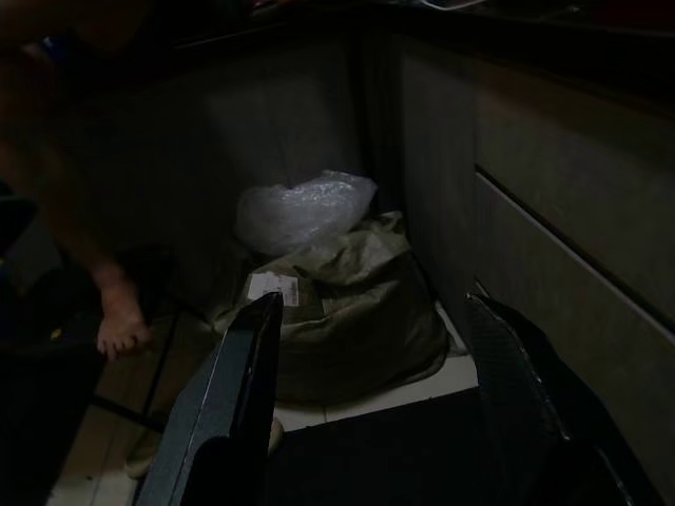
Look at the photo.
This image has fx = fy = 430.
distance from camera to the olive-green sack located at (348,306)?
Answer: 0.983 m.
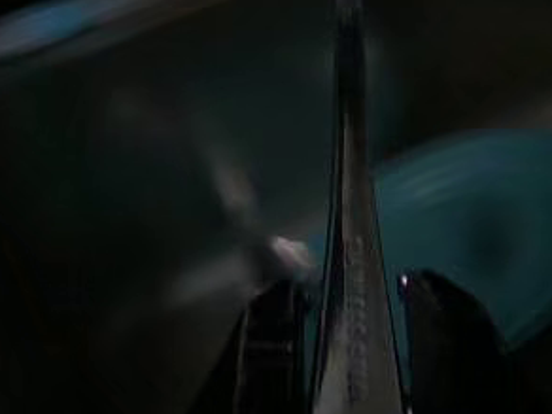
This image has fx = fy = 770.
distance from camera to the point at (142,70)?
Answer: 0.443 m.
